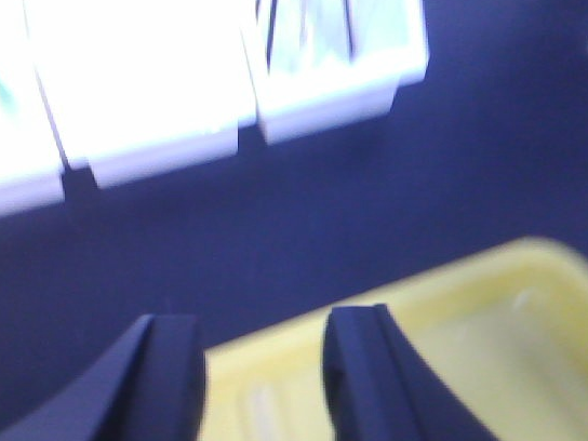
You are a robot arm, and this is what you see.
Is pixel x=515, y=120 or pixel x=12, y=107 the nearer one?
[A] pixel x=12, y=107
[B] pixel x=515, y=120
A
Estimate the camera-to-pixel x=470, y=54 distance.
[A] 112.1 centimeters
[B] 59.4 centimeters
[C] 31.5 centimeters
B
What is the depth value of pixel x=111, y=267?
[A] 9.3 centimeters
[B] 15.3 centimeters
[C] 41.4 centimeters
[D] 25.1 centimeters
C
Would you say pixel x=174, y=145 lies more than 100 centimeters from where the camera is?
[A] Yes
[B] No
B
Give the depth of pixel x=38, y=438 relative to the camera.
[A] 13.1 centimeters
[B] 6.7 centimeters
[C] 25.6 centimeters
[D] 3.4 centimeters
B
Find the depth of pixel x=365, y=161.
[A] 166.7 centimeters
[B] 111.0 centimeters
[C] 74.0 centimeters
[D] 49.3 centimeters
D
